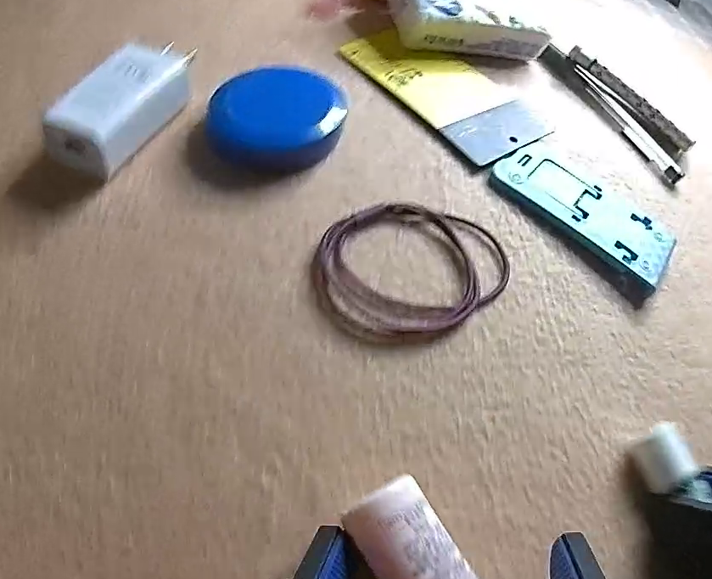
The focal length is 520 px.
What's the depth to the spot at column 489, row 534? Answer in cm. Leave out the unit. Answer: 12.3
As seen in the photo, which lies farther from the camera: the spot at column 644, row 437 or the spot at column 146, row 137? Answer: spot at column 146, row 137
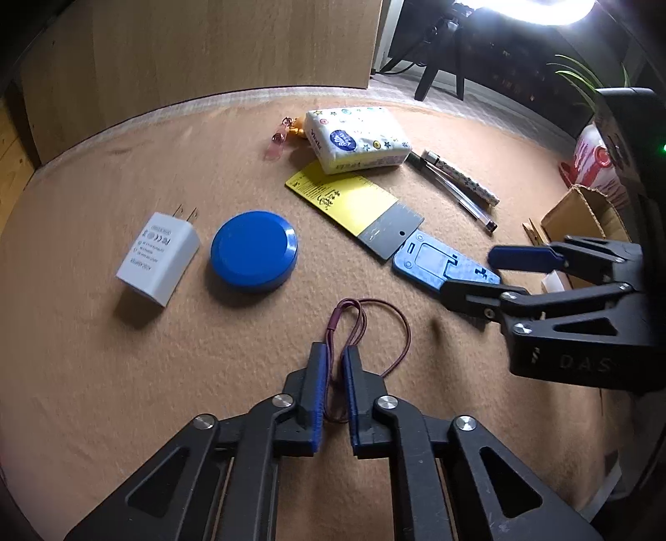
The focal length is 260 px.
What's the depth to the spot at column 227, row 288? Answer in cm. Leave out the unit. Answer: 13.5
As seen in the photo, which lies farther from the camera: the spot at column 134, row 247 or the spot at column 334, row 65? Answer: spot at column 334, row 65
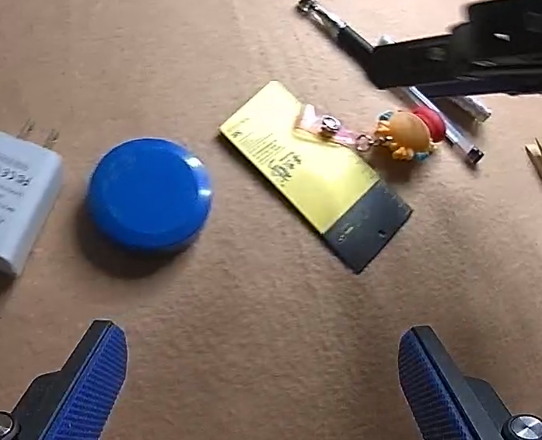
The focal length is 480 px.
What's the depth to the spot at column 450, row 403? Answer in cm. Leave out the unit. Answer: 8.1
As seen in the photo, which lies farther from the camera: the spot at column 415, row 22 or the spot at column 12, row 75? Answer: spot at column 415, row 22
